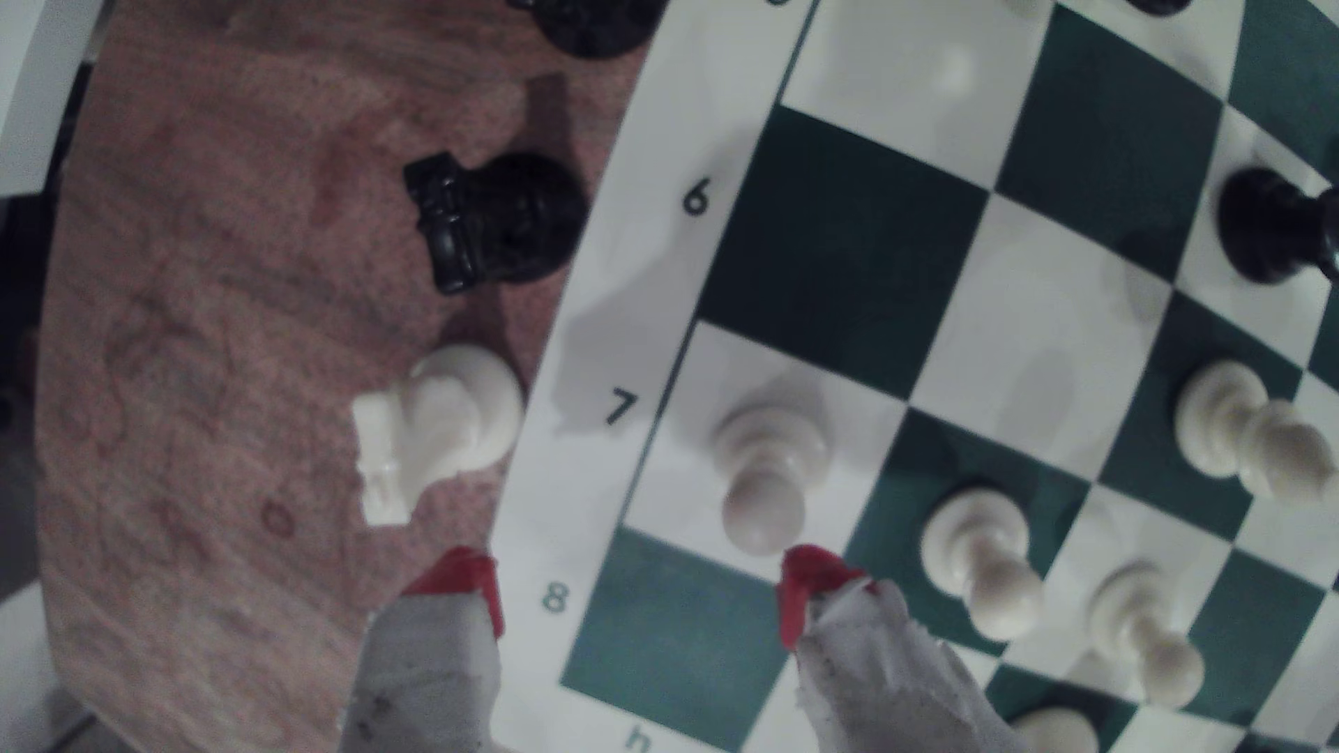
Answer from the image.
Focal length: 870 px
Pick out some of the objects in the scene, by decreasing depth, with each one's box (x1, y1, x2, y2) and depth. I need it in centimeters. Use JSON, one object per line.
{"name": "white chess pawn", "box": [716, 406, 830, 556], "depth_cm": 13.3}
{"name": "white chess pawn", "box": [1089, 563, 1205, 708], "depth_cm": 13.2}
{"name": "green and white chessboard", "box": [493, 0, 1339, 753], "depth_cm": 13.0}
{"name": "white chess pawn", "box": [351, 345, 523, 526], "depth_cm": 12.8}
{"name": "white chess pawn", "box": [921, 488, 1043, 641], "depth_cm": 12.7}
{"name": "black chess piece", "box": [404, 153, 587, 295], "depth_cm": 11.9}
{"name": "white chess pawn", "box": [1174, 361, 1339, 505], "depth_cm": 11.9}
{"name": "black chess piece", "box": [1218, 168, 1339, 284], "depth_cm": 10.9}

